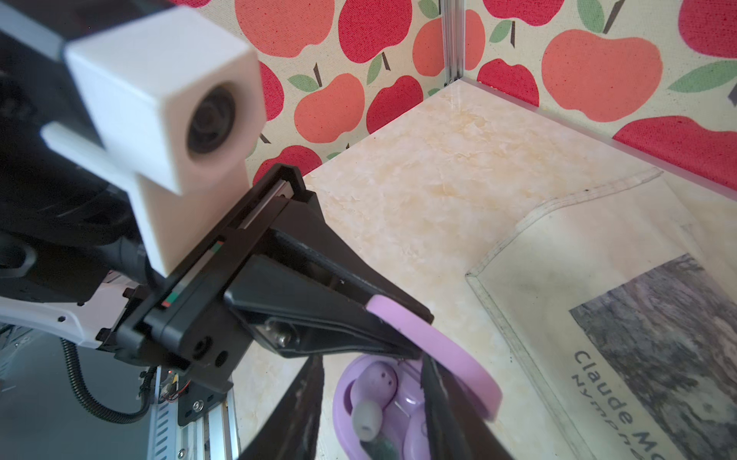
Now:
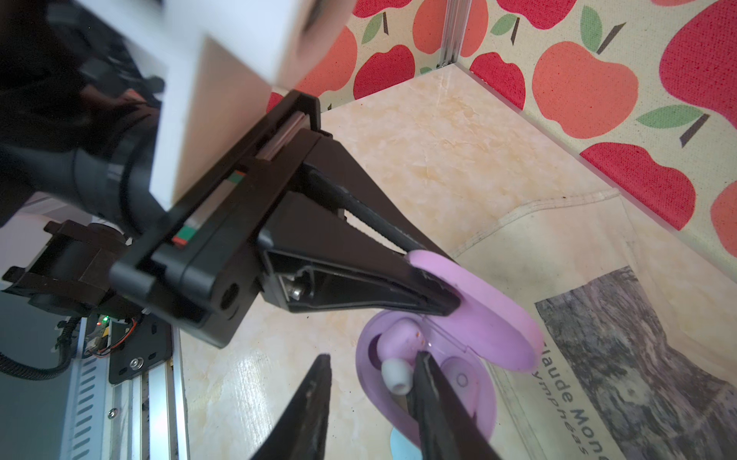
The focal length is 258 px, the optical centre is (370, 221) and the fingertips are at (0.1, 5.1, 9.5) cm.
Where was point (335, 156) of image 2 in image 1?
[299, 217]
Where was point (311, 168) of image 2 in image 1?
[276, 232]
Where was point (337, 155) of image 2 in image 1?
[300, 216]
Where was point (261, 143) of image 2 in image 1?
[245, 214]
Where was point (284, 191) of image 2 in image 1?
[249, 255]
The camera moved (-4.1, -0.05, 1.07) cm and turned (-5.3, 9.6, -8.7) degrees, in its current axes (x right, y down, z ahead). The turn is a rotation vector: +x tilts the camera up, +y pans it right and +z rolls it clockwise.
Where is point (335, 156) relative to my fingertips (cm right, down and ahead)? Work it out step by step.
In image 1: (299, 217)
Lens distortion: small
Without the rotation = (299, 217) rotated by (5.3, -9.6, 8.7) degrees = (253, 177)
Shift in x = 253 - 335 = -82 px
Pixels from centre = 253 - 370 = -117 px
Depth = (focal length × move right - pixels from centre × move ahead) / shift = (258 × (-4.1) - (-117) × 1.07) / (-82) = (-1057.8 - (-125.19)) / (-82) = -932.61 / (-82) = 11.4 cm
Right of the camera ≈ -1.5 cm
Down from the camera ≈ -2.7 cm
From the fingertips = (right, down, depth) - fingertips = (-1.5, -2.7, 11.4) - (0.1, 5.1, 9.5) = (-1.6, -7.8, 1.9) cm
Between the fingers? no
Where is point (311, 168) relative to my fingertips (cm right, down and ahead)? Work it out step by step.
In image 1: (276, 232)
Lens distortion: small
Without the rotation = (276, 232) rotated by (5.3, -9.6, 8.7) degrees = (224, 189)
Shift in x = 224 - 311 = -87 px
Pixels from centre = 224 - 370 = -146 px
Depth = (focal length × move right - pixels from centre × move ahead) / shift = (258 × (-4.1) - (-146) × 1.07) / (-87) = (-1057.8 - (-156.22)) / (-87) = -901.58 / (-87) = 10.4 cm
Right of the camera = (x - centre x) × depth / focal length = (311 - 370) × 10.4 / 258 = -2.4 cm
Down from the camera = (y - centre y) × depth / focal length = (168 - 221) × 10.4 / 258 = -2.1 cm
From the fingertips = (right, down, depth) - fingertips = (-2.4, -2.1, 10.4) - (0.1, 5.1, 9.5) = (-2.5, -7.2, 0.9) cm
Between the fingers? no
